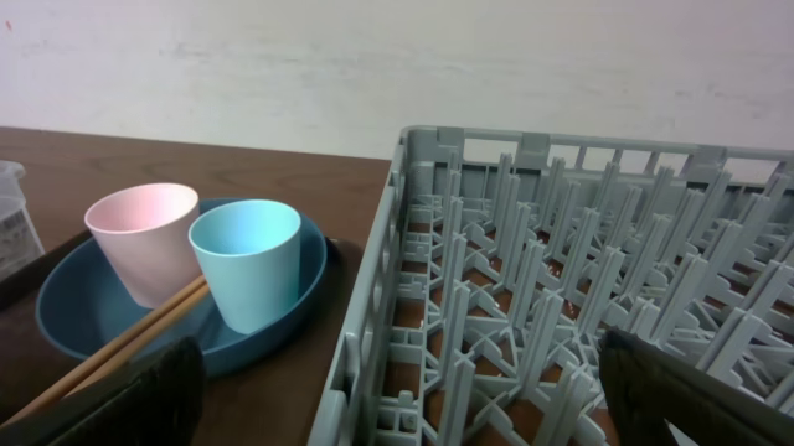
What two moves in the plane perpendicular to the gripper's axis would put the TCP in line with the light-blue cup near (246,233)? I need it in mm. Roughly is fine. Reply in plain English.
Shift 116 millimeters to the left and 68 millimeters down.
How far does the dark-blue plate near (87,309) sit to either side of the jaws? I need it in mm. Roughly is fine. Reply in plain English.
234 millimeters to the left, approximately.
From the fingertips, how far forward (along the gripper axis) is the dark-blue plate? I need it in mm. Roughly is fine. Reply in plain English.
Approximately 175 millimeters.
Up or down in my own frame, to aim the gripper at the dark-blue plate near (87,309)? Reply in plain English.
Go down.
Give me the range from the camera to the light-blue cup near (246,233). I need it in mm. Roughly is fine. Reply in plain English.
The depth is 314 millimeters.
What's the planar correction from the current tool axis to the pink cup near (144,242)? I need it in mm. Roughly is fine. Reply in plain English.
The in-plane displacement from the gripper axis to the pink cup near (144,242) amounts to 176 millimeters to the left and 59 millimeters down.
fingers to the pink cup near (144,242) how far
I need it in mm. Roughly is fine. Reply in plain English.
256 millimeters away.
